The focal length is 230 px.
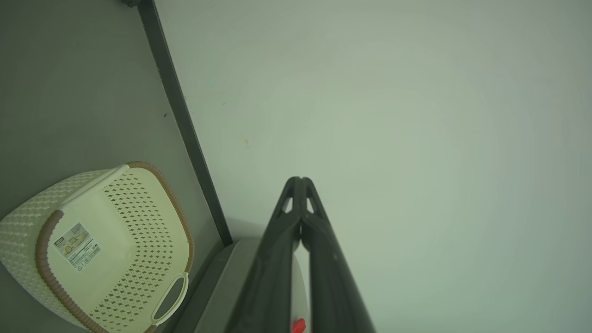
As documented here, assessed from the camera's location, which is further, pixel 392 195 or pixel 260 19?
pixel 392 195

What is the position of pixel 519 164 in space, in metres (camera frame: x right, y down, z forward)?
(0.528, -0.027, 0.509)

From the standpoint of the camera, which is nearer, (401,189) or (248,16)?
(248,16)

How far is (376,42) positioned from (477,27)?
19.4 cm

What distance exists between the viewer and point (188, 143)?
659 mm

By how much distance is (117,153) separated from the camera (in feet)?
1.55

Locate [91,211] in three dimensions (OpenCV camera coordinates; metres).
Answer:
(-0.388, 0.067, 0.406)

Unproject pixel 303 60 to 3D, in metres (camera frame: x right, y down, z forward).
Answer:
(0.016, -0.267, 0.512)

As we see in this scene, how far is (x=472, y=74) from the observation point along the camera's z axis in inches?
17.92

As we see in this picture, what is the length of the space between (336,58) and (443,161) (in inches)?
14.02

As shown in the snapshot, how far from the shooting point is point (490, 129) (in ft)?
1.60

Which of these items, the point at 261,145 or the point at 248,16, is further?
the point at 261,145

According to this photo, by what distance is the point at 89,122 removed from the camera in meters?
0.42

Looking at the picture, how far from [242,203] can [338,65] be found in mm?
494

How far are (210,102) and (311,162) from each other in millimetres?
324

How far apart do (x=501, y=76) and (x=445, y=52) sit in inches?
4.90

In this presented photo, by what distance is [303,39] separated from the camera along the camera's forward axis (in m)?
0.49

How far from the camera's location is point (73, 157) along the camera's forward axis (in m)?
0.41

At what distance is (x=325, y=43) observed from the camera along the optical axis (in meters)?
0.49

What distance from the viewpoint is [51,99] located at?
378 mm

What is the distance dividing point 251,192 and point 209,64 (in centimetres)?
37.9
